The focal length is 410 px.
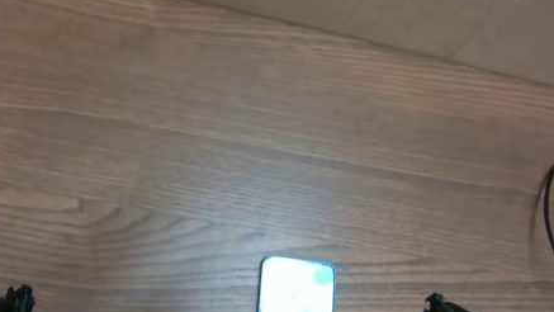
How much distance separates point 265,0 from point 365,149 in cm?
20.2

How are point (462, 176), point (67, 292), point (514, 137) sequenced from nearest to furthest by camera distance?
point (67, 292) < point (462, 176) < point (514, 137)

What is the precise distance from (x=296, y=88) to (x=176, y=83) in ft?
0.44

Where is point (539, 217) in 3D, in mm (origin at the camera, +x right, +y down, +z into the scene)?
(306, 73, 515)

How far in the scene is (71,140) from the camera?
0.40 metres

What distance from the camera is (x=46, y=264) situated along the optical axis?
35.3 centimetres

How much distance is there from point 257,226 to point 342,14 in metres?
0.26

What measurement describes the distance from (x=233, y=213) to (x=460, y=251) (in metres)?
0.26

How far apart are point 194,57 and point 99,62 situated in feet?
0.34

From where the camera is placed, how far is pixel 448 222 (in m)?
0.48

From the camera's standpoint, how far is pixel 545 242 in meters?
0.51

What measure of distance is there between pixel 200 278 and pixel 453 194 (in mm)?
302

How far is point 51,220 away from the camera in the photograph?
1.202ft

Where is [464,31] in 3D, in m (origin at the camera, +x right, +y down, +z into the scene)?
(0.211, -0.141, 0.497)

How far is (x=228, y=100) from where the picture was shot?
0.45m

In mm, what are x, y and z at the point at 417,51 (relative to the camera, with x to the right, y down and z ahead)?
(173, -129, 539)

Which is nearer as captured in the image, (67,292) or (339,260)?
(67,292)

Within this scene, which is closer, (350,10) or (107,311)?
(107,311)

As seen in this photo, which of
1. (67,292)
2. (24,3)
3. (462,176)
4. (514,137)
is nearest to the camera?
(67,292)

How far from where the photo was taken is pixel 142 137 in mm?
416

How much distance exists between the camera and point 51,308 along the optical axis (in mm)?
343

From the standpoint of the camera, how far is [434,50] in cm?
53.4

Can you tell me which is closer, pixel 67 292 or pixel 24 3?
pixel 67 292
